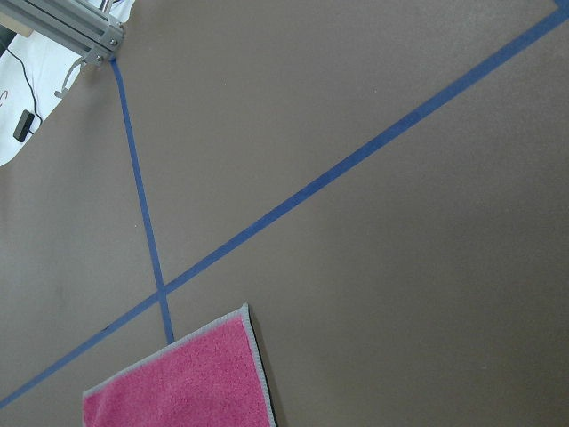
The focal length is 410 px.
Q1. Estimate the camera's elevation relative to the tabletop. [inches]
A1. 10.6 inches

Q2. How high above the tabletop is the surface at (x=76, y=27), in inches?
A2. 2.3 inches

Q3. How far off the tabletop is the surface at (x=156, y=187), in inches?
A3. 0.0 inches

